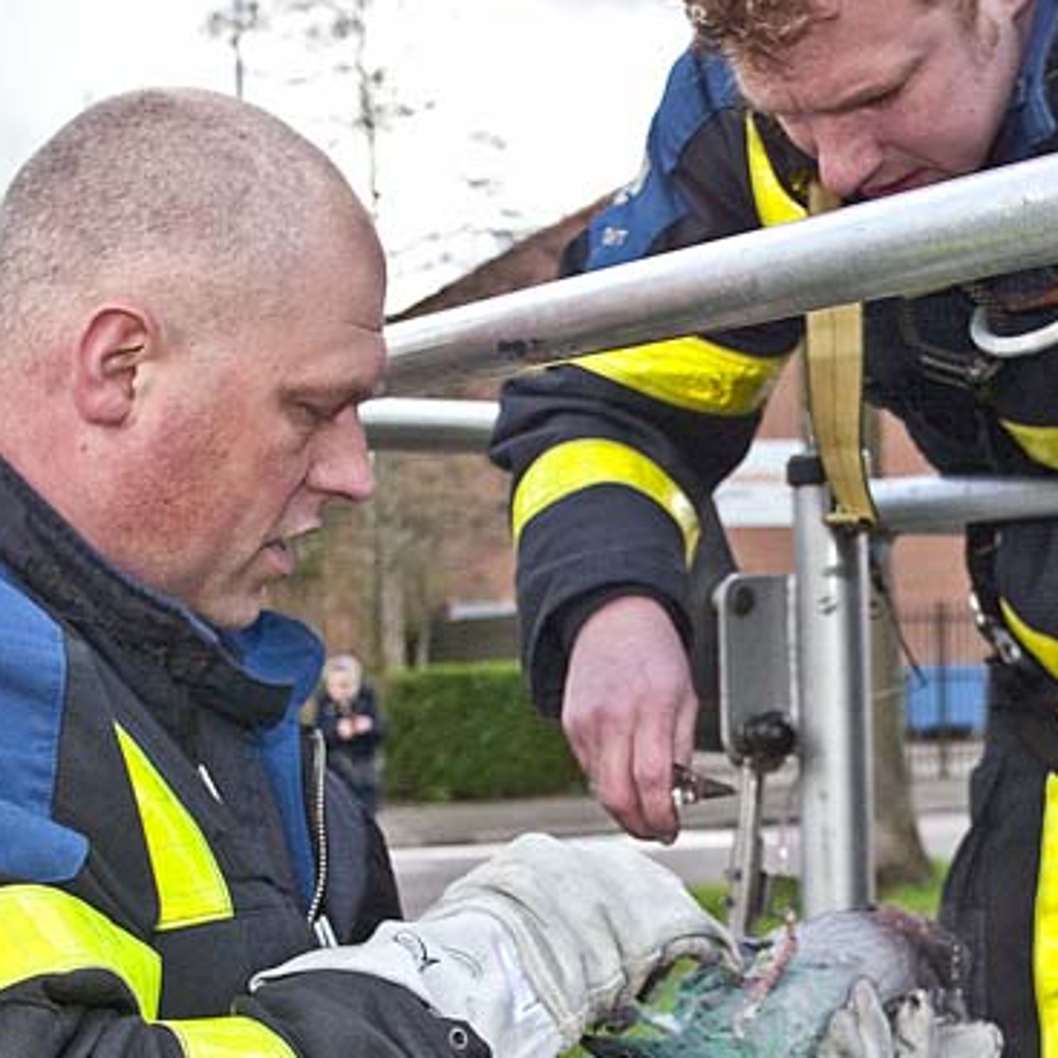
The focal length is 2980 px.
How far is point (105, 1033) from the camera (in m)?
1.11
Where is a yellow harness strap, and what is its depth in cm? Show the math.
Location: (840, 402)
Edge pixels: (820, 185), (851, 526)
Span in the image = √((851 − 820)² + (526 − 185)²) = 342 px
Physical span ≈ 17.9 cm
Distance from the camera = focal length × physical span ÷ span in the image = 2980 × 17.9 ÷ 342 = 156.0 cm
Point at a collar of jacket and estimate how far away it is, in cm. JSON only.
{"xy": [90, 575], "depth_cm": 122.8}
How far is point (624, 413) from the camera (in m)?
1.70
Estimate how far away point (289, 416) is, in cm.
125.9
